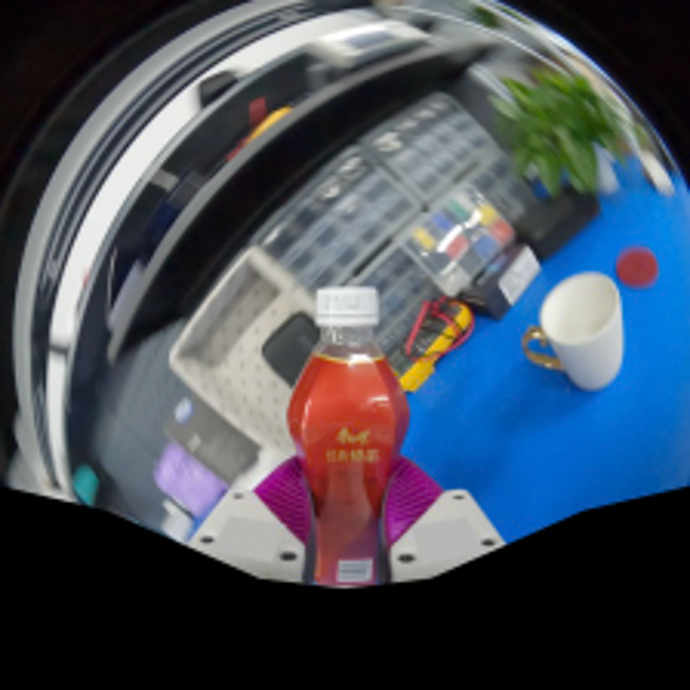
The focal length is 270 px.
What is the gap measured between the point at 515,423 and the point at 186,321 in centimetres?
75.6

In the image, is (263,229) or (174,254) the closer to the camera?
(174,254)

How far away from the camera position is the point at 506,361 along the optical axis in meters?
0.313

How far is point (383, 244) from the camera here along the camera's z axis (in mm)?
469

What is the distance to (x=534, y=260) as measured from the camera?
361 millimetres

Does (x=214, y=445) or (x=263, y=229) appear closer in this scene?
(x=263, y=229)

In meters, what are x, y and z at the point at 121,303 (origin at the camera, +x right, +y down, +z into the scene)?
(-0.432, -0.077, 0.373)

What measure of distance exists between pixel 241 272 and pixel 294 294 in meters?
0.098

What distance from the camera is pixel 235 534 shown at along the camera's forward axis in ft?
0.208

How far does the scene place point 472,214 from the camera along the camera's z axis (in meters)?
0.409

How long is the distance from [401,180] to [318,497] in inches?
20.03

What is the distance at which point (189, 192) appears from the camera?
43.7 cm

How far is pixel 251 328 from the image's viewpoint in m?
0.472

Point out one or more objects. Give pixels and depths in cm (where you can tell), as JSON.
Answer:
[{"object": "red bottle cap", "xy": [642, 269]}, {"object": "keyboard", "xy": [395, 192], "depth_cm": 43.7}, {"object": "clear bottle", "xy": [343, 432]}, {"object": "green plant", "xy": [565, 124]}, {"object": "white cup", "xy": [583, 328]}]

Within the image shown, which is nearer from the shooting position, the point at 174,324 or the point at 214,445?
the point at 214,445

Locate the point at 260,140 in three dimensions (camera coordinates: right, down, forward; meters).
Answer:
(-0.120, -0.281, 0.276)

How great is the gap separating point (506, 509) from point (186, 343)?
50.5 centimetres

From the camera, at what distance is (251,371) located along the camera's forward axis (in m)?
0.497
